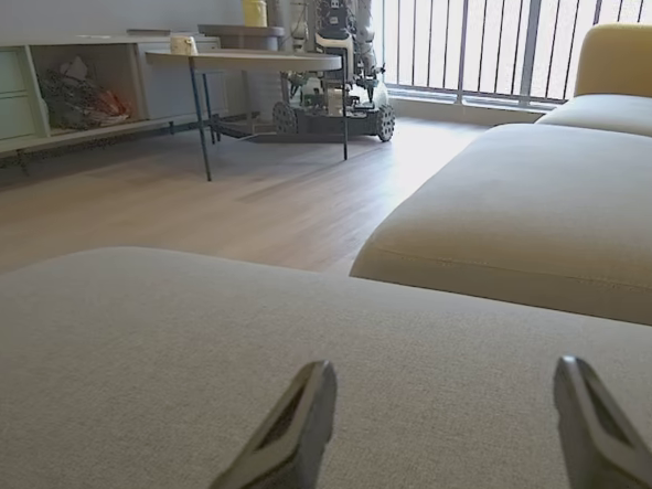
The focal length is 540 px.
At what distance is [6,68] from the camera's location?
2236 millimetres

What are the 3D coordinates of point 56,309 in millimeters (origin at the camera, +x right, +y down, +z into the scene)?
(-216, 56, 489)

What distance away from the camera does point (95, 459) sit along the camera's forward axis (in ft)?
0.999

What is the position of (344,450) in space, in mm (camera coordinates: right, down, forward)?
(9, 112, 288)

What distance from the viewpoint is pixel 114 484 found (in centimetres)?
28.6

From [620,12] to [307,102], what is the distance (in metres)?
2.139

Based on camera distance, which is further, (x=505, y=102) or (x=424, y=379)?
(x=505, y=102)

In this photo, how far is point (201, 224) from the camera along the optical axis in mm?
1917

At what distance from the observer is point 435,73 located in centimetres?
423.6

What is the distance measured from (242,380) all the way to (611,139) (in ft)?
4.380

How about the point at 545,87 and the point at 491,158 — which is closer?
the point at 491,158

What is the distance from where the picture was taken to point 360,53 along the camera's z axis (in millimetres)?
3186

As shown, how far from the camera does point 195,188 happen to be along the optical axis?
232.5 centimetres

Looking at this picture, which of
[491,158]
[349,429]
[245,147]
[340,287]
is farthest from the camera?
[245,147]

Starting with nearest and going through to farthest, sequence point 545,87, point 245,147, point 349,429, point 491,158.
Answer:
point 349,429
point 491,158
point 245,147
point 545,87

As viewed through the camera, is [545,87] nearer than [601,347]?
No

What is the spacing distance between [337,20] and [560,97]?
1749 mm

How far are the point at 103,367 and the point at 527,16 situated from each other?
13.426 feet

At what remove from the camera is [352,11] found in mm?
3129

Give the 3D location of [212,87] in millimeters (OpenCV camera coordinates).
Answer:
(-615, -868, 3417)

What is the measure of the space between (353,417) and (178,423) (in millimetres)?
101

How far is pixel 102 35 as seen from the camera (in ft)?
8.801

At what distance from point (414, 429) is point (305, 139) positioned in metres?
2.999
